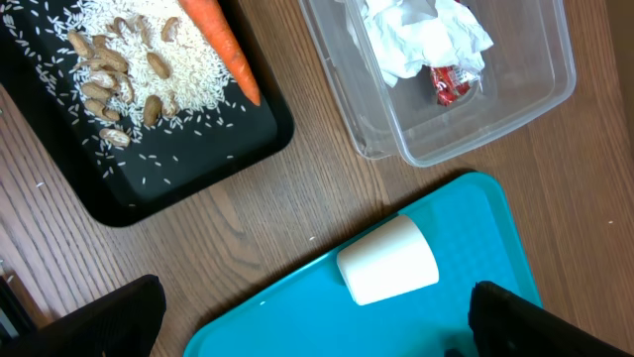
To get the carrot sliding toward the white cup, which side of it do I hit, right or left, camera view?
left
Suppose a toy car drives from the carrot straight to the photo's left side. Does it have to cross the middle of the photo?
no
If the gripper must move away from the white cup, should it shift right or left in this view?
left
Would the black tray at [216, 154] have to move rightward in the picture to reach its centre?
yes
